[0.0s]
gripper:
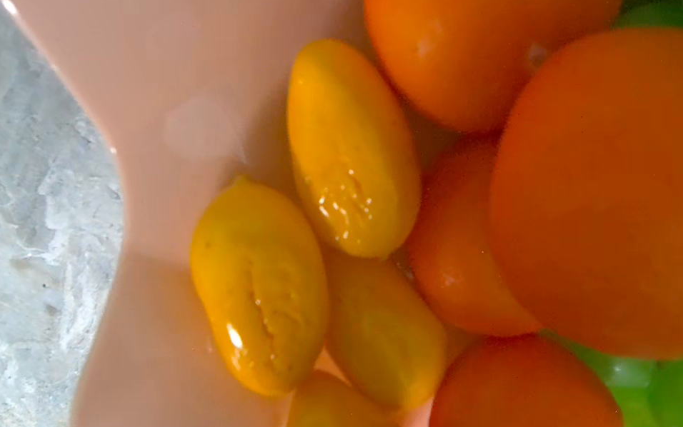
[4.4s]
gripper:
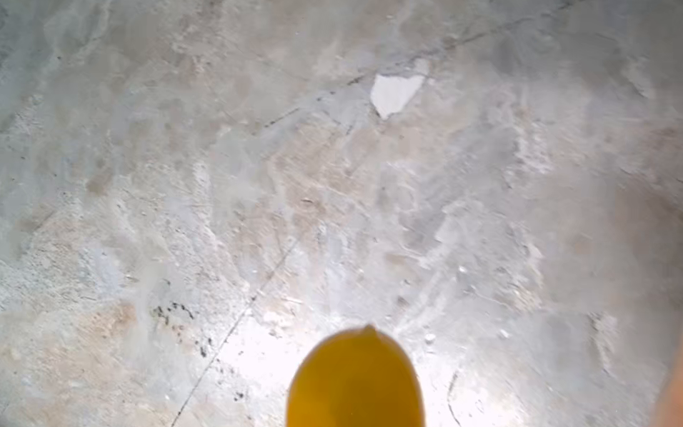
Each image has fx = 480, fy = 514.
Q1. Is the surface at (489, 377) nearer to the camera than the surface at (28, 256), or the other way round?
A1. surface at (489, 377)

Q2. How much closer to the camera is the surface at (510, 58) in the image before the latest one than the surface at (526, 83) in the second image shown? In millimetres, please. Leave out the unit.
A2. 100

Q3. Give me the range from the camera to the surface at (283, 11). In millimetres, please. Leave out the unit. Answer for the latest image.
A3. 186

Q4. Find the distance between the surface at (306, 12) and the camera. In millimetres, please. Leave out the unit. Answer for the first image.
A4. 91

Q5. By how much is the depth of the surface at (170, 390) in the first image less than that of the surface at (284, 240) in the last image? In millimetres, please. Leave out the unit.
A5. 112

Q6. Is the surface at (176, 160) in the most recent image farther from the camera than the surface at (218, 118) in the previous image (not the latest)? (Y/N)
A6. Y

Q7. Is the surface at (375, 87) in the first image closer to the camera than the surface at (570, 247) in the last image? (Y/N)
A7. Y

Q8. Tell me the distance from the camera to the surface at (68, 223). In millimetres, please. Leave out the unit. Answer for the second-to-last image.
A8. 155

